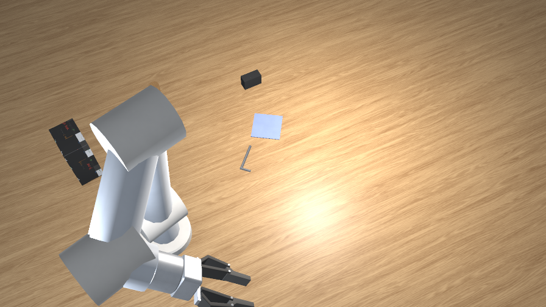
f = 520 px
measured depth of the tile at x=267, y=126: 1.58 m
the box at x=76, y=151/the block at x=251, y=79 farther from lens: the block
pixel x=269, y=116 depth value: 1.60 m
real distance the box at x=76, y=151 to pixel x=485, y=301: 1.11 m
pixel x=74, y=134/pixel x=333, y=106 farther from lens: pixel x=333, y=106
pixel x=251, y=76 vs pixel x=485, y=301 farther: pixel x=251, y=76
